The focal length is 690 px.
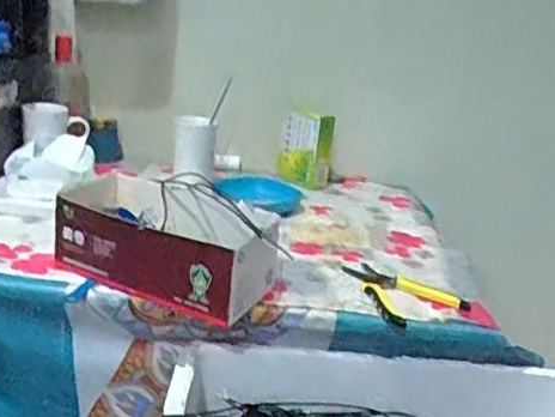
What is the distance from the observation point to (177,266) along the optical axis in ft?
2.463

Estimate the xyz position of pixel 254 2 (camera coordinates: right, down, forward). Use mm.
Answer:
(-35, -306, 1036)

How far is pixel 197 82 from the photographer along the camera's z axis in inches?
52.05

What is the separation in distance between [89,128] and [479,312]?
681mm

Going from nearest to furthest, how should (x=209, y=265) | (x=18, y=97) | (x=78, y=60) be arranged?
(x=209, y=265) < (x=18, y=97) < (x=78, y=60)

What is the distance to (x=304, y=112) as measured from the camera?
120.6cm

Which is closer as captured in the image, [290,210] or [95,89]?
[290,210]

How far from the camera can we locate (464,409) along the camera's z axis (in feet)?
2.901

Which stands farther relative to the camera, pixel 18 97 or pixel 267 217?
pixel 18 97

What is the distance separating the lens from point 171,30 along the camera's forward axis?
124.4 centimetres

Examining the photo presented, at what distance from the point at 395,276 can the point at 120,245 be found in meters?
0.352

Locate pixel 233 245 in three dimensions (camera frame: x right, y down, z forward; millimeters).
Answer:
(-53, 44, 839)

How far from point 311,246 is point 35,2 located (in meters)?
0.616

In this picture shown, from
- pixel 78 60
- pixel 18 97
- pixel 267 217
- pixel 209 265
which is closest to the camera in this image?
pixel 209 265

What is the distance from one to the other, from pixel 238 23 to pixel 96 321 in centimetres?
54.9

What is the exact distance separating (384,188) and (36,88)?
0.632m

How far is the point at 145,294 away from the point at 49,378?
0.185 m

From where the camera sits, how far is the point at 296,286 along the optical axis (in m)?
0.844

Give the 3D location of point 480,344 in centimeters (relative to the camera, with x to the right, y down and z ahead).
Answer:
(24.1, 16.2, 83.4)

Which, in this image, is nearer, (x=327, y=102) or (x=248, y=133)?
(x=327, y=102)

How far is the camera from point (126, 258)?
2.555 feet

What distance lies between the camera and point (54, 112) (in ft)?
3.702

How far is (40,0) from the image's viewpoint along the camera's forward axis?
114.1 centimetres
